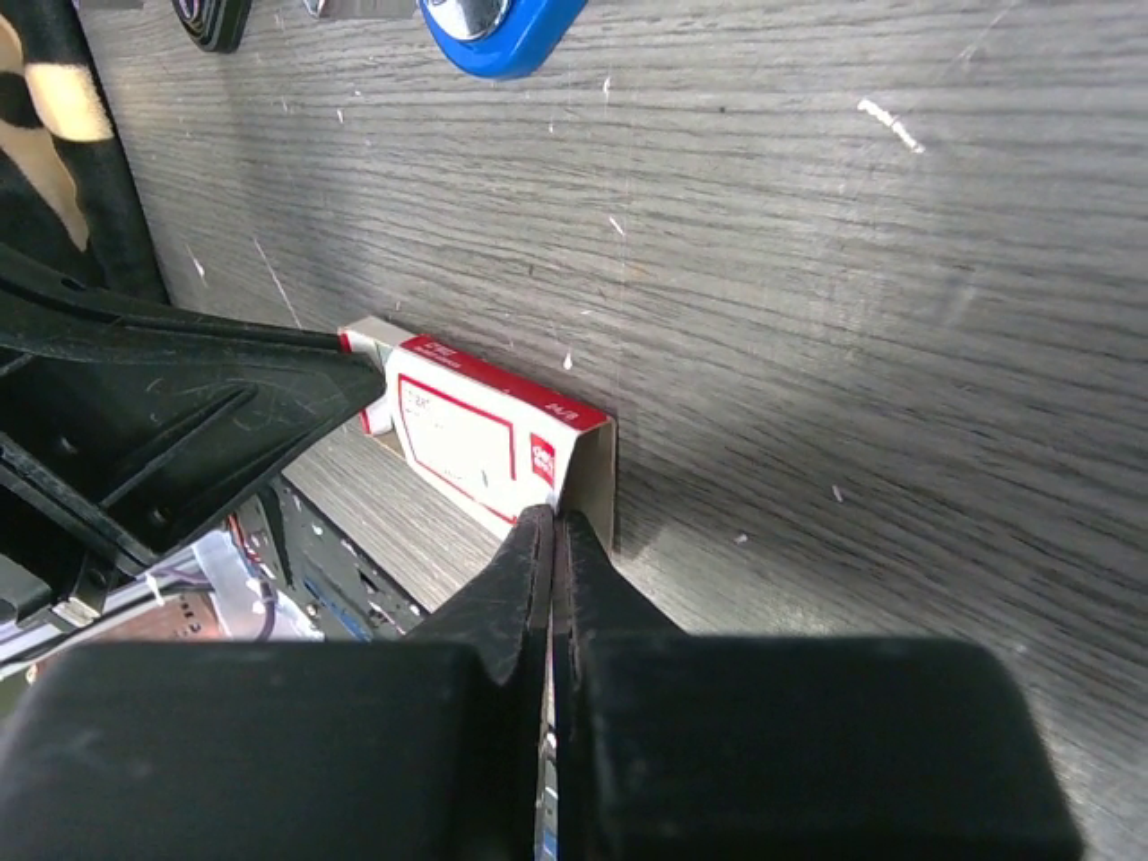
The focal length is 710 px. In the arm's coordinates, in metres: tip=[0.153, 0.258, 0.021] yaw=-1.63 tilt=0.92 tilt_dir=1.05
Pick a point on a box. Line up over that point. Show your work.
Box: at (504, 443)
Spot straight below the gripper: (595, 502)
Error right in the image ≈ -0.015 m
Error up in the image ≈ 0.013 m
Image right, in the arm's axes = (cos(yaw), sin(yaw)) = (cos(-1.63), sin(-1.63)) = (-0.059, -0.998)
Image up, in the arm's axes = (-sin(yaw), cos(yaw)) = (0.998, -0.059)
Move = error right · image right + error up · image up = -0.015 · (-0.059, -0.998) + 0.013 · (0.998, -0.059) = (0.014, 0.014) m
Target = tip + move = (0.153, 0.258) + (0.014, 0.014) = (0.167, 0.272) m
Length of the move = √(0.014² + 0.014²) = 0.01980 m
Lined up already (within 0.02 m)? 0.01980 < 0.02, so yes
